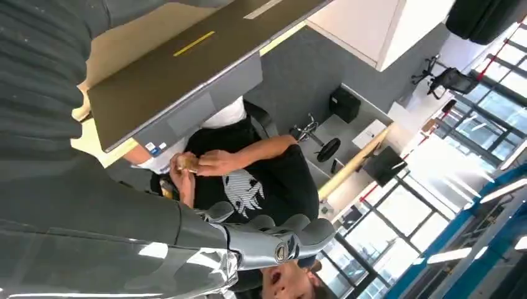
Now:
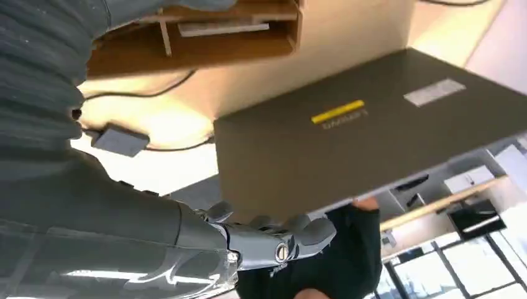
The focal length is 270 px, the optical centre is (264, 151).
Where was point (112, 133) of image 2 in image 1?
out of view
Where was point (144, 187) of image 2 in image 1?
hidden
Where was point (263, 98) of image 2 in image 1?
[132, 59]
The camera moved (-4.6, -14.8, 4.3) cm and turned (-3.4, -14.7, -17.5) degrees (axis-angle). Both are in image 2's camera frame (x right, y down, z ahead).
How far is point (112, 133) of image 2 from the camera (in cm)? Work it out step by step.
Match in image 1: out of view, so can't triangulate
Depth by eye ~ 40.1 cm
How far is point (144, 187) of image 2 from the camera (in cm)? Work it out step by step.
Match in image 1: hidden, so can't triangulate
Depth by eye ~ 57.6 cm
